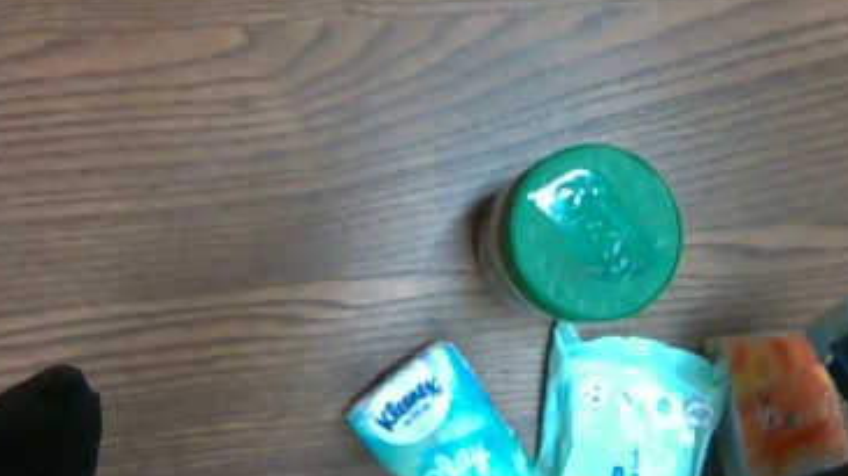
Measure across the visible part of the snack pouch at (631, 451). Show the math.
Real span ~ 6.8 cm
Endpoints: (541, 440), (702, 461)
Apparent span = sqrt((702 - 541)**2 + (461 - 440)**2) = 162 px
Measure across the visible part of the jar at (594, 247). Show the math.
Real span ~ 6.5 cm
Endpoints: (522, 175), (650, 303)
Apparent span = sqrt((650 - 522)**2 + (303 - 175)**2) = 181 px
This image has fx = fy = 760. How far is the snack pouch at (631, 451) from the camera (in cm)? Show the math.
Distance from the camera = focal length * real span / apparent span = 760 * 6.8 / 162 = 31.9 cm
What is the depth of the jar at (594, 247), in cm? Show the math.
Distance from the camera = focal length * real span / apparent span = 760 * 6.5 / 181 = 27.3 cm
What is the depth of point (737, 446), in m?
0.33
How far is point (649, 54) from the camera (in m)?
0.38
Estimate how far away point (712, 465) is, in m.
0.35
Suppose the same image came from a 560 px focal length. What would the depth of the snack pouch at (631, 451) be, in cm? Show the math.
Distance from the camera = focal length * real span / apparent span = 560 * 6.8 / 162 = 23.5 cm
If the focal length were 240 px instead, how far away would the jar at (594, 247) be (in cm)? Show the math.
Distance from the camera = focal length * real span / apparent span = 240 * 6.5 / 181 = 8.6 cm
